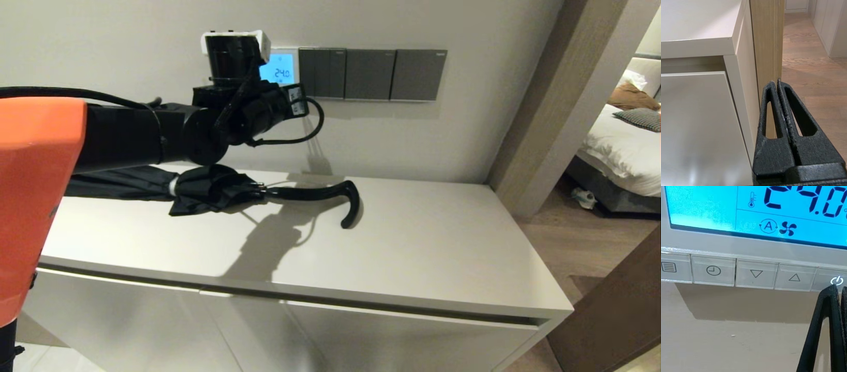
Q: What depth does the camera see the spot at pixel (701, 309) at? Reply in plain English.
A: Around 15.9cm.
Q: How far does the spot at pixel (701, 309) sit from the buttons near (756, 274)? Reply in plain English.
A: I'd say 5.3cm.
Q: What depth would a depth sensor at the camera report for the power button near (837, 280)? Reply in plain English.
A: The depth is 11.8cm.
Q: I'm wondering how far the panel near (756, 247) is from the power button near (837, 280). Reply in plain English.
A: ~3.8cm
Q: How much distance lies between the spot at pixel (829, 288) and the spot at pixel (753, 237), point to point? Reply in plain English.
A: Close to 4.0cm.
